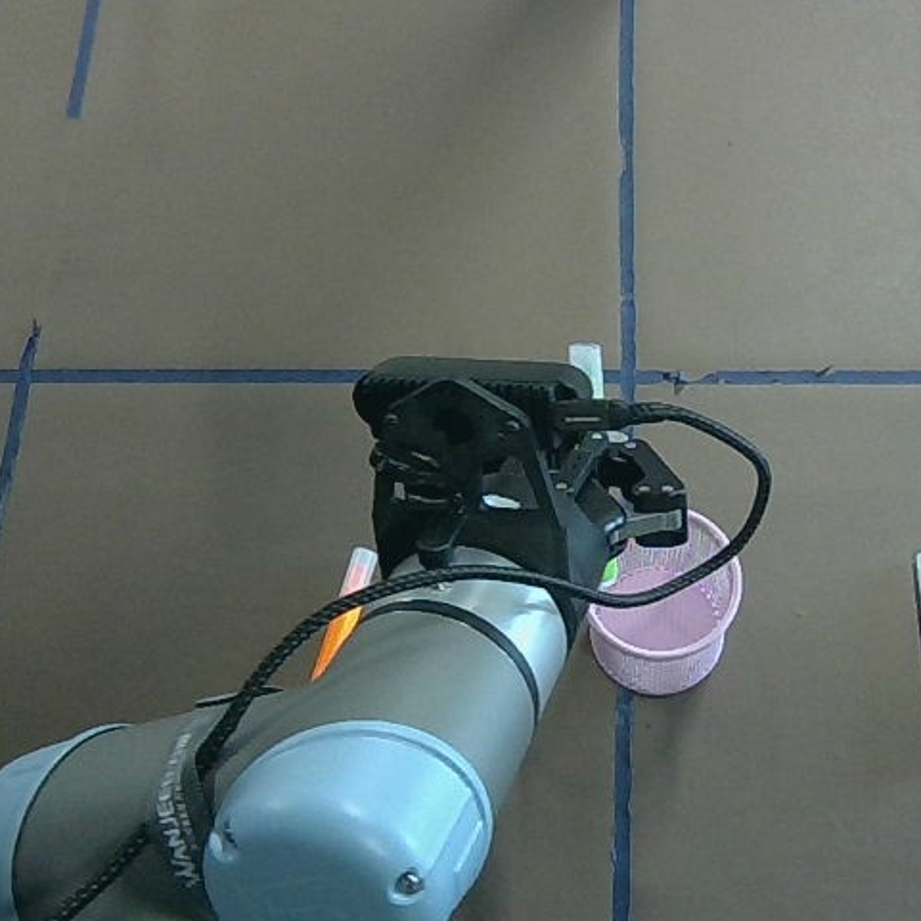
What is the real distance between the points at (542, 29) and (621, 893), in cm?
62.8
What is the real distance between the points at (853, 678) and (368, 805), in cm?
48.6
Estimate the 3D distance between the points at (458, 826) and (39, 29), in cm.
84.6
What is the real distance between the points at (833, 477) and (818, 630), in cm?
10.6
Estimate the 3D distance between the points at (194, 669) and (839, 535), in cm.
41.2
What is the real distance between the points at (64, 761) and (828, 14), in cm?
79.6
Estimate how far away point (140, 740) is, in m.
0.452
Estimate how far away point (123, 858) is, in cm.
43.1
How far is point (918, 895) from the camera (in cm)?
78.5
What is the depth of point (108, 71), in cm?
97.2
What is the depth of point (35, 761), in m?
0.467
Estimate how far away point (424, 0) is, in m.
1.010
